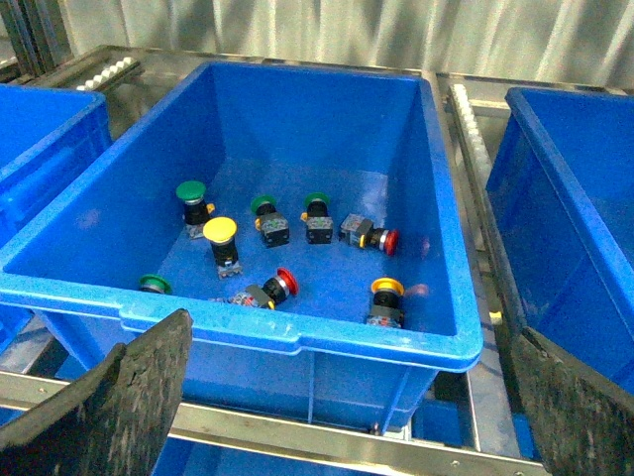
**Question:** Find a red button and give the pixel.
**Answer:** (285, 283)

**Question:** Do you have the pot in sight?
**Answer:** no

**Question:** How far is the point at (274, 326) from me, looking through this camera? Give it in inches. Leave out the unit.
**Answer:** 9.7

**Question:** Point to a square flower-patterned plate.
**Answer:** can't see any square flower-patterned plate

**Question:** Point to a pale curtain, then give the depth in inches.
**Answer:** not found

